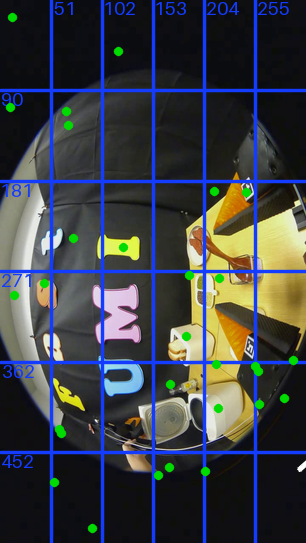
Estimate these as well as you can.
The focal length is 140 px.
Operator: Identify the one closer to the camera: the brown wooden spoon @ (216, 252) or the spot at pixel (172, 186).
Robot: the brown wooden spoon @ (216, 252)
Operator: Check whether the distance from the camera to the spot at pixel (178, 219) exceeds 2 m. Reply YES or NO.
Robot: NO
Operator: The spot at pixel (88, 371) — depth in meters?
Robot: 0.582 m
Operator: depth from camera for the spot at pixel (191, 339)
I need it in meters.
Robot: 0.501 m
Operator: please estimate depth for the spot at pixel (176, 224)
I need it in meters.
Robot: 0.947 m
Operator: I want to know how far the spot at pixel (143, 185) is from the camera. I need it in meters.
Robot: 0.785 m
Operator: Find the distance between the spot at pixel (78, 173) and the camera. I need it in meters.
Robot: 0.609 m
